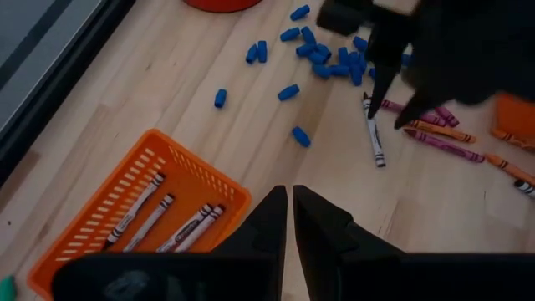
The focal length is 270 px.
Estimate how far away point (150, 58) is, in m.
0.32
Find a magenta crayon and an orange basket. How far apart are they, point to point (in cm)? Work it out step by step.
Magenta crayon: pixel (422, 137), depth: about 30.5 cm
Orange basket: pixel (199, 186), depth: about 28.1 cm
Offset in the image plane: about 25.2 cm
Depth offset = 30.5 - 28.1 = 2.4 cm
Distance = sqrt(offset in the image plane^2 + depth offset^2) = sqrt(25.2^2 + 2.4^2) = 25.3 cm
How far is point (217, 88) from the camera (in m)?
0.32
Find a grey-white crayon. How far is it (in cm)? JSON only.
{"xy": [188, 227], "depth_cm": 26.5}
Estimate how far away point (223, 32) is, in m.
0.34
